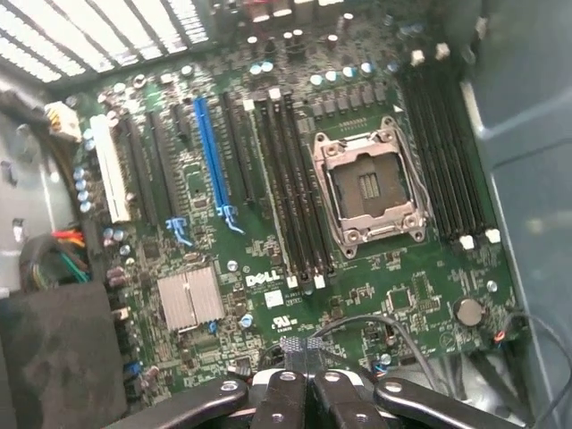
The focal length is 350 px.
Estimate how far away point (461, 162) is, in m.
0.28
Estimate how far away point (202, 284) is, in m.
0.27
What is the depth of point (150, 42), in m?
0.27
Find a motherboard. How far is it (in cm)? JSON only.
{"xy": [281, 182], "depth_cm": 28.1}
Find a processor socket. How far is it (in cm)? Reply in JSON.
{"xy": [372, 187], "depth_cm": 28.0}
